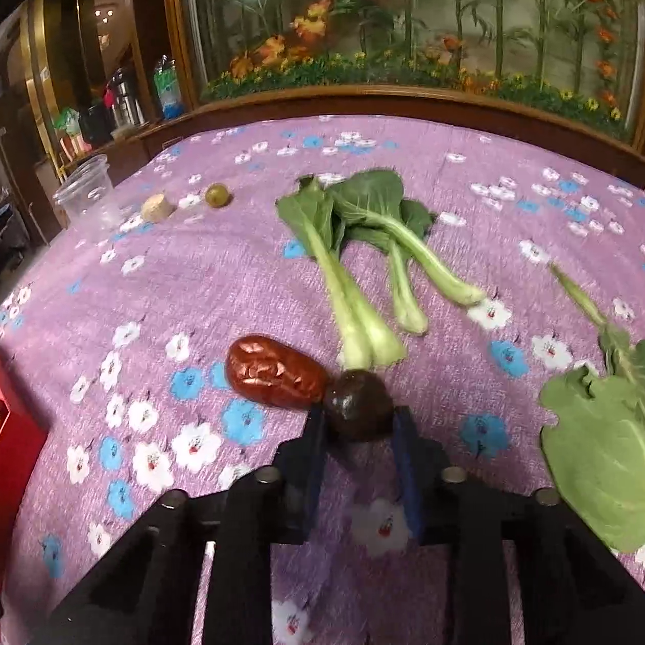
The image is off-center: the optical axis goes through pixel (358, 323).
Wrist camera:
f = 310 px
- What is the camera-relative position of the large brown date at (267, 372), in millimeters, with the axes x forward, y left, z up?
= (120, 35, -15)
- Provide the 3D position vector of the green olive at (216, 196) in the camera's frame, axes x forward, y left, z up, in millimeters.
= (250, 128, 127)
